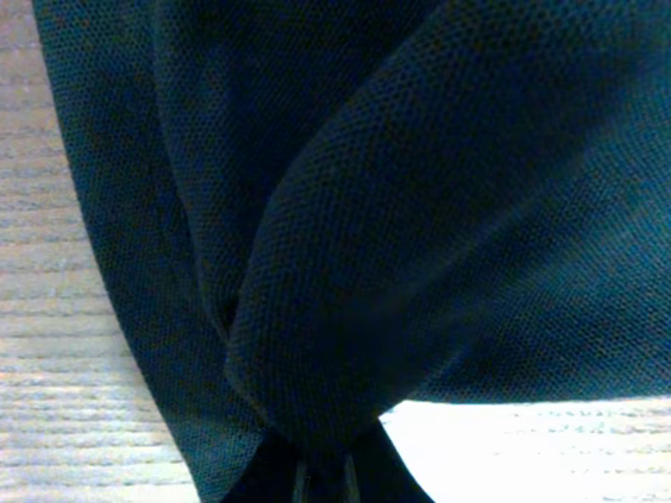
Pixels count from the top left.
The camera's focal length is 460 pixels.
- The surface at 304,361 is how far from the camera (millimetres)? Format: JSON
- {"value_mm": 79}
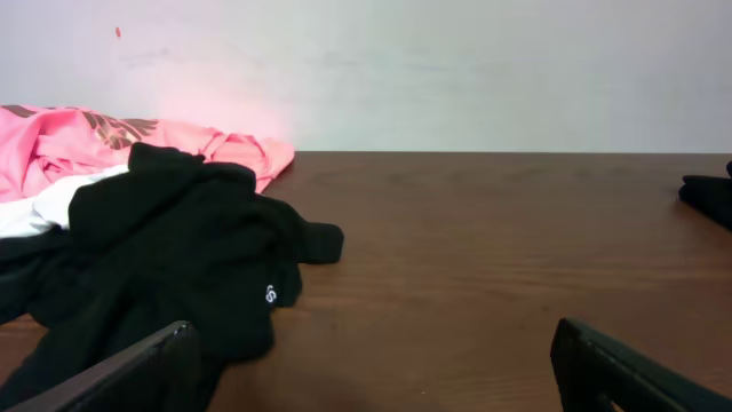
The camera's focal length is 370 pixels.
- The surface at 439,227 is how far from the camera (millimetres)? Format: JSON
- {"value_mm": 453}
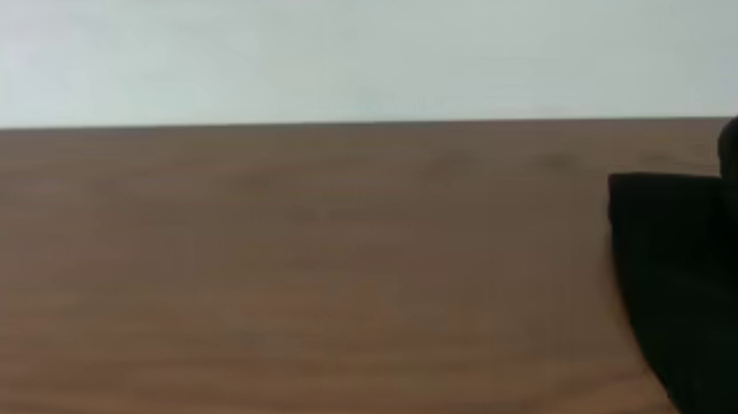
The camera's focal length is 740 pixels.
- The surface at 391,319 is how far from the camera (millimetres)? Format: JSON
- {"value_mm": 396}
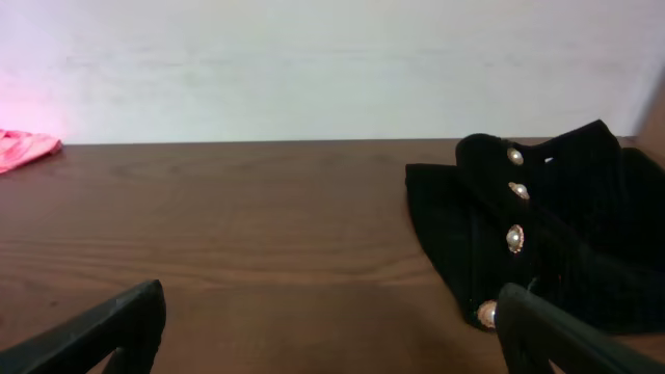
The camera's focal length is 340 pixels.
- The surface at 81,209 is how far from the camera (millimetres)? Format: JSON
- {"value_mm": 436}
